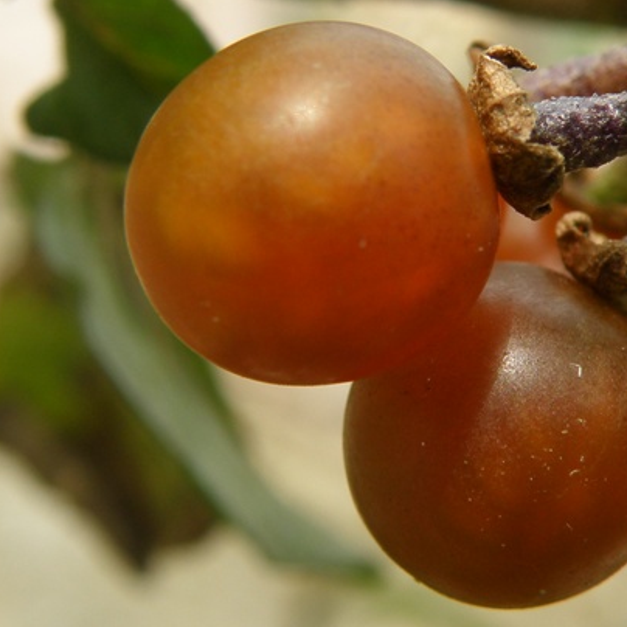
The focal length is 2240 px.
- length estimate for the berry cluster at 407,309: 0.5 inches
- the berry cluster at 407,309 distance from viewpoint: 1.7 inches
- measured depth of the ripening fruit at 311,204: 1.6 inches
